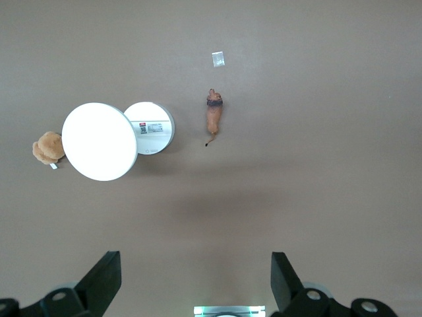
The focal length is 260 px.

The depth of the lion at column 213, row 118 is 0.54 metres.
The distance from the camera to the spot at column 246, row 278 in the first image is 0.68 metres.
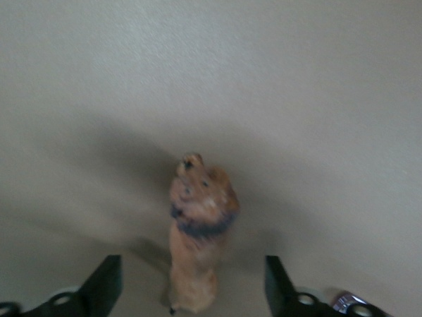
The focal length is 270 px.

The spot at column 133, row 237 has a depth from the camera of 0.19 metres.
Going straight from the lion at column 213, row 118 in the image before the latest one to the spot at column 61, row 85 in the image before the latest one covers 0.36 metres.
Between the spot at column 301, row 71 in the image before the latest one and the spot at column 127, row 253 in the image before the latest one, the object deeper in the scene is the spot at column 127, row 253 in the image before the latest one.
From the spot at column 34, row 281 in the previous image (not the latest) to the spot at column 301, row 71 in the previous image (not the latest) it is 0.88 metres.
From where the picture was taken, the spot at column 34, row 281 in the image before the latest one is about 0.70 metres away.
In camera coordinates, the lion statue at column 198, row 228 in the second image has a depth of 0.13 metres.
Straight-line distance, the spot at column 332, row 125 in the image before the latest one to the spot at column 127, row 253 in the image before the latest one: 0.60 metres.
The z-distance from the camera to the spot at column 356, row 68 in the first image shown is 0.56 metres.
